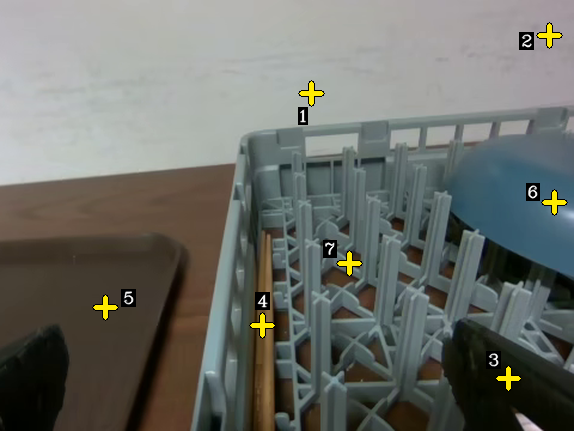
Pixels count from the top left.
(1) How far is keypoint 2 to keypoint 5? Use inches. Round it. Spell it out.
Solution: twenty-six inches
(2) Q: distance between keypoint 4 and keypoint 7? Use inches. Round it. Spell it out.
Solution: four inches
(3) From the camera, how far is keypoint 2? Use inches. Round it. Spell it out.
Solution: twenty-two inches
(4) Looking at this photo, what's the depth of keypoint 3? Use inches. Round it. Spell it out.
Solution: three inches
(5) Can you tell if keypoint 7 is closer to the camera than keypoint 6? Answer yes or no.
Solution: no
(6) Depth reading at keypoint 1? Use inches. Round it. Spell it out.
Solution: twenty-two inches
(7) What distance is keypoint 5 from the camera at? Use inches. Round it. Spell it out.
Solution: thirteen inches
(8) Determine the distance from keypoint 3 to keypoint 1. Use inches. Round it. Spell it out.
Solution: twenty-one inches
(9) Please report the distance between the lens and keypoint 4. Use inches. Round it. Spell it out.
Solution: eleven inches
